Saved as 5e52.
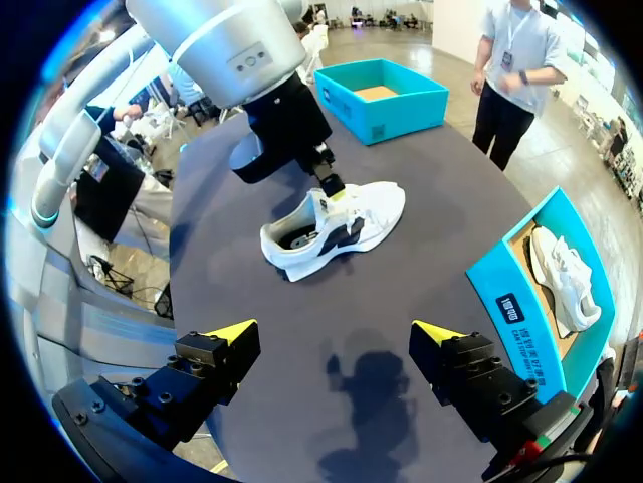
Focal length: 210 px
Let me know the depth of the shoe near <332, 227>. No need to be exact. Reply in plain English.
Estimated at 33 cm.
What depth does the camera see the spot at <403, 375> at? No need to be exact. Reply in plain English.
It's about 30 cm away.
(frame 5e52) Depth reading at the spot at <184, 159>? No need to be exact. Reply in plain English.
Approximately 68 cm.
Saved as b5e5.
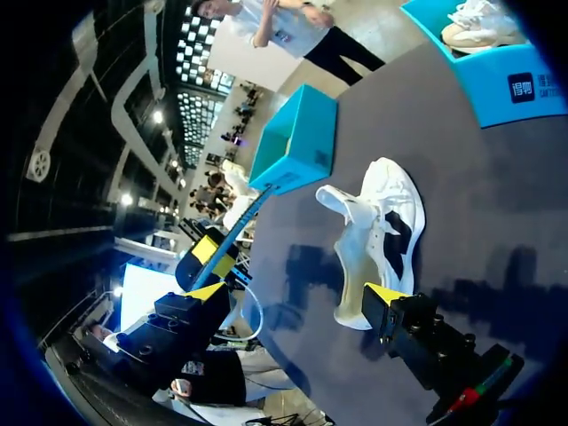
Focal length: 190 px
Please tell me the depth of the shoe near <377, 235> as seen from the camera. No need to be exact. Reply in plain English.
Looks like 23 cm.
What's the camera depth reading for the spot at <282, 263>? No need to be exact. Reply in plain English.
The spot at <282, 263> sits about 64 cm away.
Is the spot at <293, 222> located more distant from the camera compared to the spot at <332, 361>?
Yes.
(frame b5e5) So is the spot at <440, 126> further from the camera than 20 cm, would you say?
Yes.
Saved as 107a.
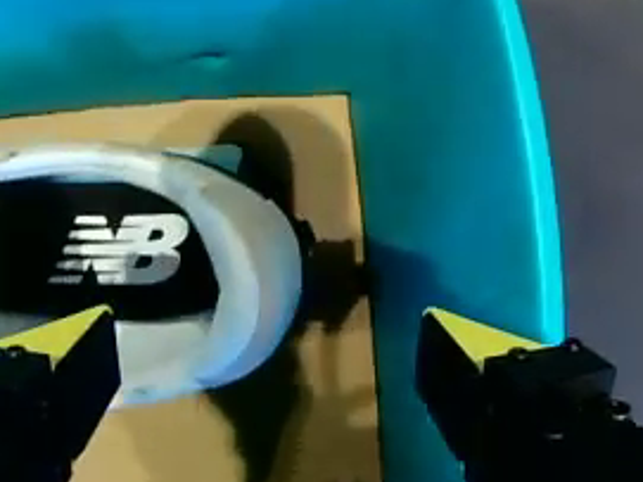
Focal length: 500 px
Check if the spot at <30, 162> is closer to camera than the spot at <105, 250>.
Yes.
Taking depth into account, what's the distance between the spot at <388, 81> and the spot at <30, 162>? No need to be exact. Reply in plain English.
About 14 cm.
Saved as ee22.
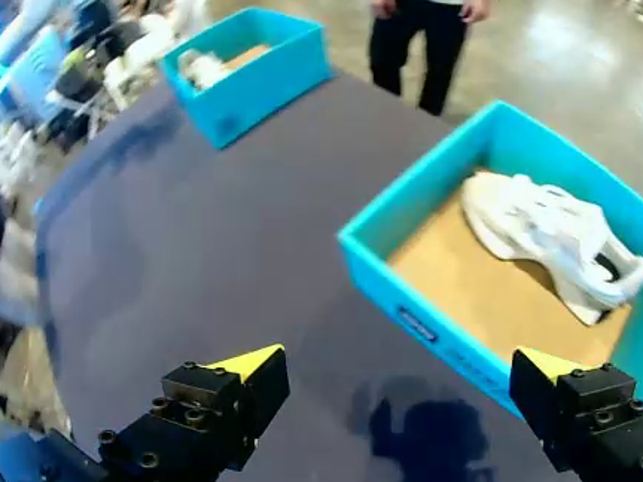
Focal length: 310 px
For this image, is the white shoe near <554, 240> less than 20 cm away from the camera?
No.
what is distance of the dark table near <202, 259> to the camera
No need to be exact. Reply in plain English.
Around 50 cm.
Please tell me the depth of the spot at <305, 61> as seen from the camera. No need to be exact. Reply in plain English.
The spot at <305, 61> sits about 59 cm away.
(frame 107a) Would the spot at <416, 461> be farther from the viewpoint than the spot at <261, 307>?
Yes.
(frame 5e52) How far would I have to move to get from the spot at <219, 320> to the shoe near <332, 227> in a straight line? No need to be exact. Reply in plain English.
Around 31 cm, point to point.
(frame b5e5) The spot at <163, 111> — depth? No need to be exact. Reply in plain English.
514 cm or so.
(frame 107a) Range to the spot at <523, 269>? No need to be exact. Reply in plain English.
That's 13 cm.
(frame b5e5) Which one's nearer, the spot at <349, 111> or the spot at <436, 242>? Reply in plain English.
The spot at <436, 242> sits closer.
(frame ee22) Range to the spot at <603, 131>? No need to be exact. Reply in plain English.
Depth: 136 cm.
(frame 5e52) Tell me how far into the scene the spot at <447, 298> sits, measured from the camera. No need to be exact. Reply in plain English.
Roughly 35 cm from the viewpoint.
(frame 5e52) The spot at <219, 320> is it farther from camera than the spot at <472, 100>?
No.
